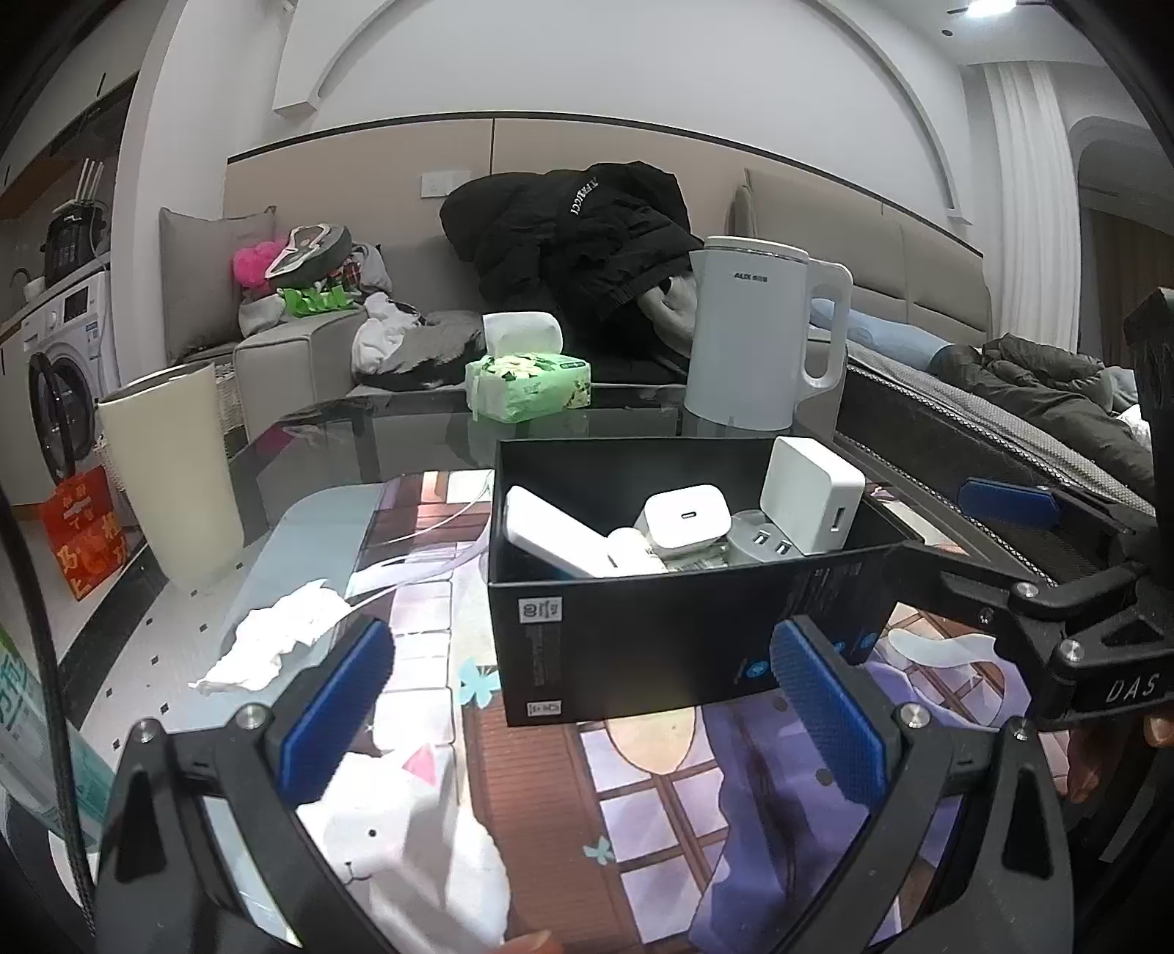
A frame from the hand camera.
1. The green tissue pack length in mm?
142 mm
2. Which of these two is further from the camera: the black box, the green tissue pack?
The green tissue pack
3. What's the z-distance of the black jacket located at (564,243) from the camera in mm?
933 mm
4. distance from the white kettle located at (756,289) to the black box located at (585,650) in mm?
445 mm
5. what is distance of the white kettle to the camera
Use mm.
438 mm
